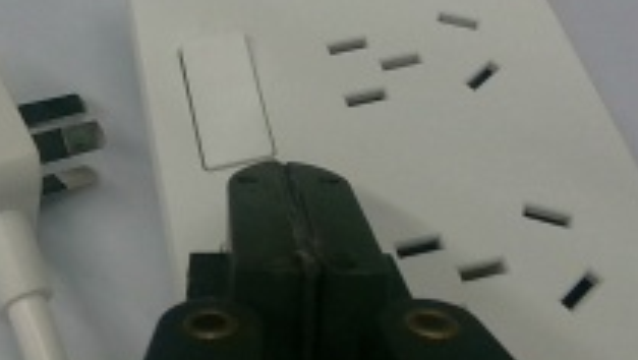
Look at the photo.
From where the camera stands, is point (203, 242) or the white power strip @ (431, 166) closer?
point (203, 242)
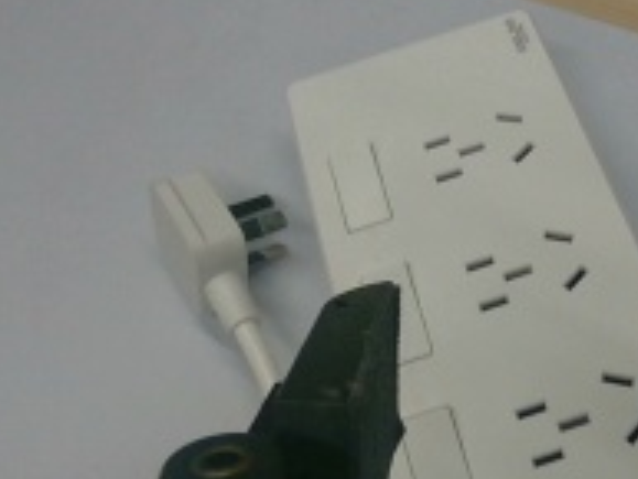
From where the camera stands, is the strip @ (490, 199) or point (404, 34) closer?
the strip @ (490, 199)
